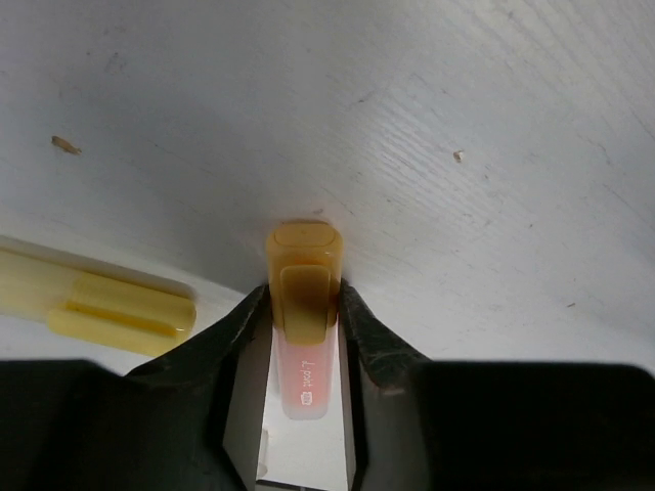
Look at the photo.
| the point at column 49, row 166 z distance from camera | 10.9 cm |
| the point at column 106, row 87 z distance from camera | 9.5 cm |
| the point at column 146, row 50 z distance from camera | 9.0 cm |
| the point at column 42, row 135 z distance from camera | 10.2 cm |
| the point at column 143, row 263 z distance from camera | 13.6 cm |
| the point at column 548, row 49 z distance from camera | 9.3 cm |
